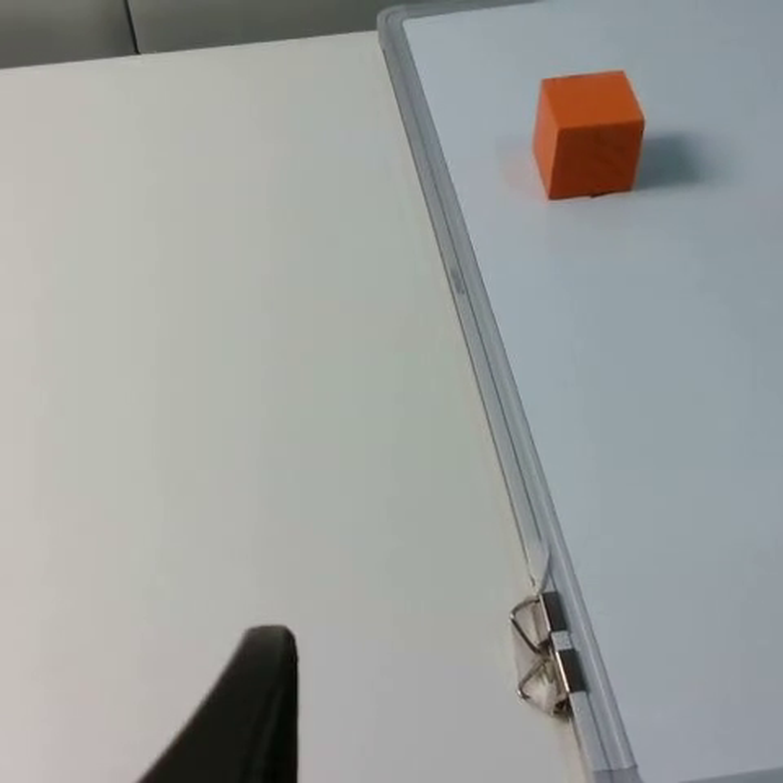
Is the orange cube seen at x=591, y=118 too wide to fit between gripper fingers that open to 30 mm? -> Yes.
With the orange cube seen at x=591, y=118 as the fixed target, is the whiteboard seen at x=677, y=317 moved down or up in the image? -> Up.
